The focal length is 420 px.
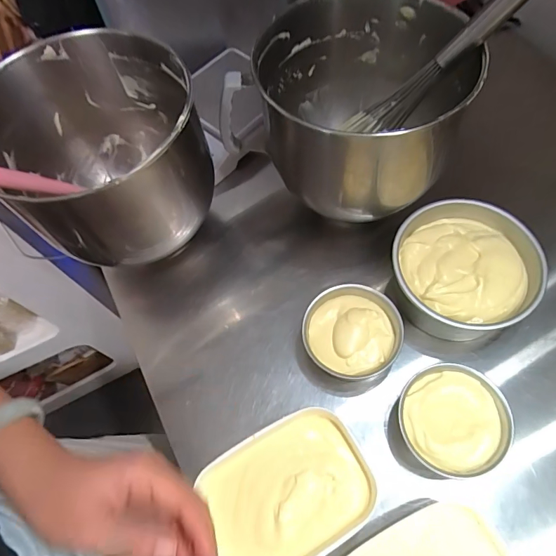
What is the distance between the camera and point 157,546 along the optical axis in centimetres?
26.1

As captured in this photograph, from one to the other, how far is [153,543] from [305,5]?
52.4cm

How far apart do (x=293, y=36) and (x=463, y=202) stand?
280 mm

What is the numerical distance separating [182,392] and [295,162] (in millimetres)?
289

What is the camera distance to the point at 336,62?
0.543 meters

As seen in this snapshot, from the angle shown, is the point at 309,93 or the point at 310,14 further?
the point at 309,93

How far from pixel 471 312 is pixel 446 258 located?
6.8cm

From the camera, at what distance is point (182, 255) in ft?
2.032

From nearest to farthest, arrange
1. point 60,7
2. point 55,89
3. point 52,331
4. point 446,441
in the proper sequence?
1. point 446,441
2. point 55,89
3. point 60,7
4. point 52,331

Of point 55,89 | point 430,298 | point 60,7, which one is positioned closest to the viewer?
point 430,298

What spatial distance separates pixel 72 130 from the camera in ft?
1.742

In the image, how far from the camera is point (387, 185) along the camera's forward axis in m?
0.440

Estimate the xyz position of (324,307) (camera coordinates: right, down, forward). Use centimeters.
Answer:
(5.6, 3.6, 49.3)

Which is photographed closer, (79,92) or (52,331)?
(79,92)

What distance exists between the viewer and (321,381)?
481 millimetres

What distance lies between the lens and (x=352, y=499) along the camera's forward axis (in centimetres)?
39.4

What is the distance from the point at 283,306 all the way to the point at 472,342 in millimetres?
233

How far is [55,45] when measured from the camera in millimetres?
481

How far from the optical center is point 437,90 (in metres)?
0.449

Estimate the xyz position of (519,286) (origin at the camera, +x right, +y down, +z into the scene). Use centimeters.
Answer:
(27.2, 0.9, 45.7)

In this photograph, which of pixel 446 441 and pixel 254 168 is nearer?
pixel 446 441

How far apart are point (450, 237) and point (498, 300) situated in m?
0.091

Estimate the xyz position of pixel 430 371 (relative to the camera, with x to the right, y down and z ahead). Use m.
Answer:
(0.167, 0.102, 0.449)
